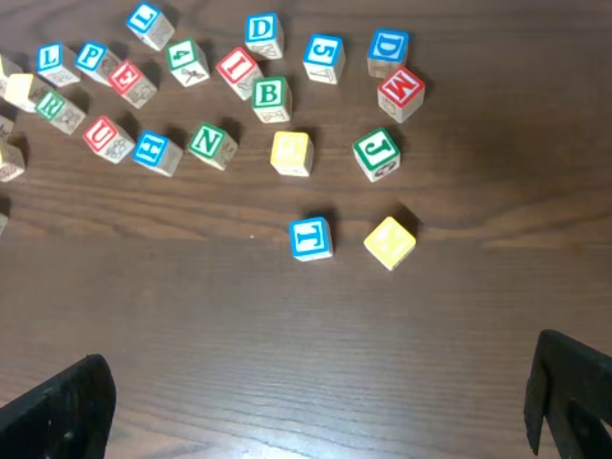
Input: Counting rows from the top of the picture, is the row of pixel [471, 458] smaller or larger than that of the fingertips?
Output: larger
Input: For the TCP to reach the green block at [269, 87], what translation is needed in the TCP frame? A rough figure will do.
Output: left: 39 mm, up: 31 mm, forward: 322 mm
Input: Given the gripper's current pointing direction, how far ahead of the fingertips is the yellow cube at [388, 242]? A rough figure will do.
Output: about 221 mm
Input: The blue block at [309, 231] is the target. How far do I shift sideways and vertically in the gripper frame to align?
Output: left: 2 mm, down: 74 mm
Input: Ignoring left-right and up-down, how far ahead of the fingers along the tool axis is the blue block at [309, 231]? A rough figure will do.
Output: about 237 mm
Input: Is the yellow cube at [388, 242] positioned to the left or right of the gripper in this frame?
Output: right
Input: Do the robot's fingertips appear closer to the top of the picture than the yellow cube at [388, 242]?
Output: no
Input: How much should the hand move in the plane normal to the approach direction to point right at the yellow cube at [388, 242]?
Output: right: 60 mm, down: 76 mm
